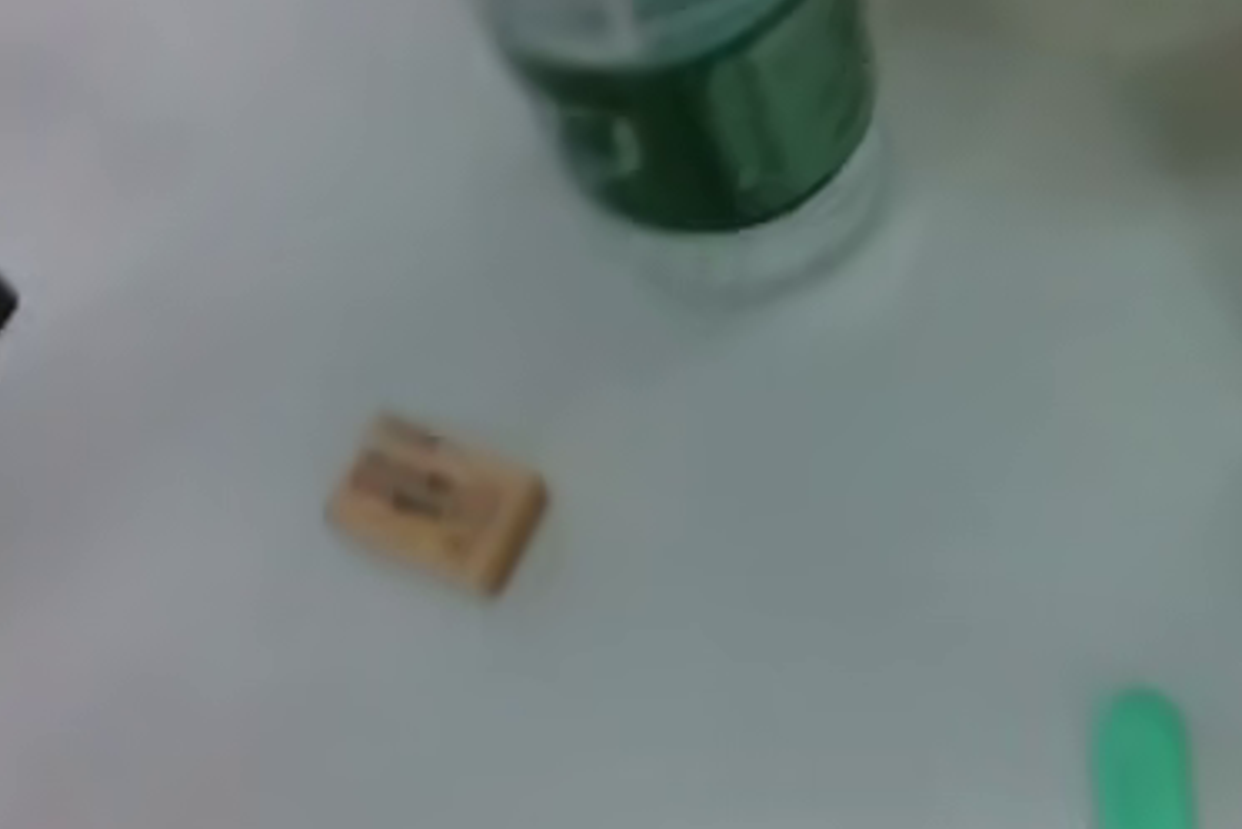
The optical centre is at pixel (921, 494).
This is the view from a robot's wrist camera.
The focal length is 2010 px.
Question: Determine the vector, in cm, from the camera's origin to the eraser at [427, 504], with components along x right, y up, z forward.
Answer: (-8.5, -0.2, 35.0)

